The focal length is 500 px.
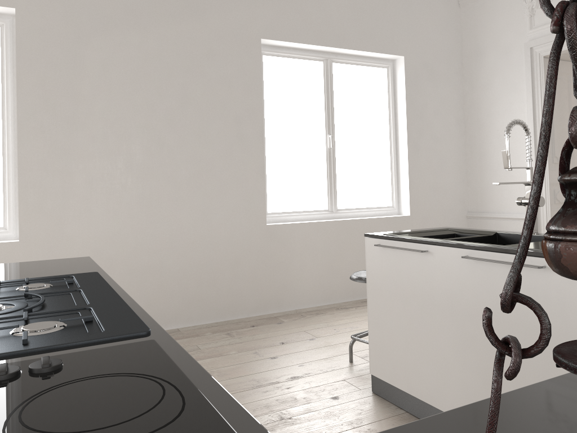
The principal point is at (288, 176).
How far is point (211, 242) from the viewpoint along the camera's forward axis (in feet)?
14.5

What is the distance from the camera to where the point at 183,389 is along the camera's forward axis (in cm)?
64

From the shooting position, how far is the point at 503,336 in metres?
2.00

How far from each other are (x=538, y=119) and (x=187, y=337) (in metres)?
3.98

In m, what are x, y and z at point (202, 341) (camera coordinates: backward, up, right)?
(-3.84, -1.27, -0.66)

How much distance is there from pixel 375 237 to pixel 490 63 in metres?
3.73

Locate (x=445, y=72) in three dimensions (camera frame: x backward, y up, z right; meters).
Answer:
(-5.83, 1.22, 1.84)

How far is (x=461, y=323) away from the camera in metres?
2.19

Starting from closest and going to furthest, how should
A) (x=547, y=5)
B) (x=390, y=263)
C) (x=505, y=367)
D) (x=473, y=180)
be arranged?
1. (x=547, y=5)
2. (x=505, y=367)
3. (x=390, y=263)
4. (x=473, y=180)

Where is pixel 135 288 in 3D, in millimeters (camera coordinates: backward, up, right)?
(-4118, -923, -1265)

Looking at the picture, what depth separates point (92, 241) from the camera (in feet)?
13.1

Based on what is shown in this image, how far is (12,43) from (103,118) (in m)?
0.90

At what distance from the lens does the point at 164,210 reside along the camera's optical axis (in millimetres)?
4256

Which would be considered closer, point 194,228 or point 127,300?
point 127,300

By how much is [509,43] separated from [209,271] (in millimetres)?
3948

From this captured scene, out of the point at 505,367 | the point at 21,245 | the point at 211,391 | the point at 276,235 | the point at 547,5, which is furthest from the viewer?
the point at 276,235

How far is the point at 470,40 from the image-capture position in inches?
230

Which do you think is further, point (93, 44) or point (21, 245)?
point (93, 44)

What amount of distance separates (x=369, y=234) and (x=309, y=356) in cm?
116

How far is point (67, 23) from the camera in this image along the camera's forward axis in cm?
396

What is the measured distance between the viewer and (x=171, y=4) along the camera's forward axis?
435cm

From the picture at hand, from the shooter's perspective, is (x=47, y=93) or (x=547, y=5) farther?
(x=47, y=93)

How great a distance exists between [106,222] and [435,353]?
279 cm
